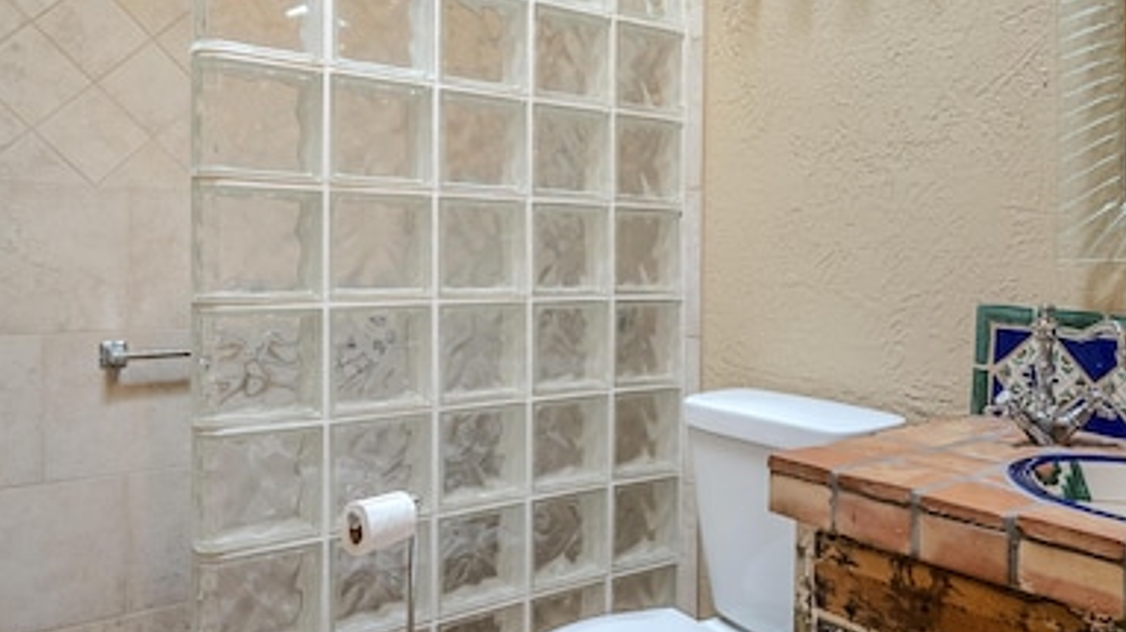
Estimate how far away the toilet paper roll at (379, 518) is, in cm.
129.7
